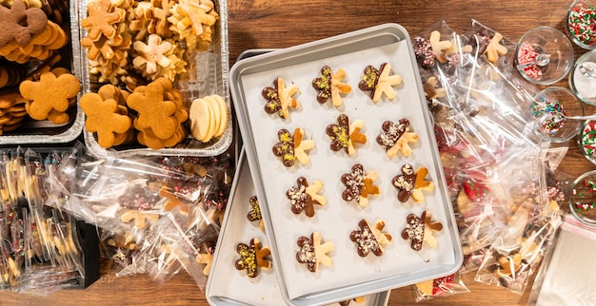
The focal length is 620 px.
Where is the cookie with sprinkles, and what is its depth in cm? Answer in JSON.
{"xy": [359, 184], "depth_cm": 110.8}
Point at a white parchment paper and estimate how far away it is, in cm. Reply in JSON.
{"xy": [340, 164], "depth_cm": 112.8}
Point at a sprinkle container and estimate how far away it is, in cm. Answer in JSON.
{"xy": [544, 55], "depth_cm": 121.5}
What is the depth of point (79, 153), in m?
1.173
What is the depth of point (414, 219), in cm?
111.3
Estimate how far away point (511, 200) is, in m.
1.227
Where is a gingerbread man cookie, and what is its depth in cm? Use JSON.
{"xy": [105, 119], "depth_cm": 101.6}
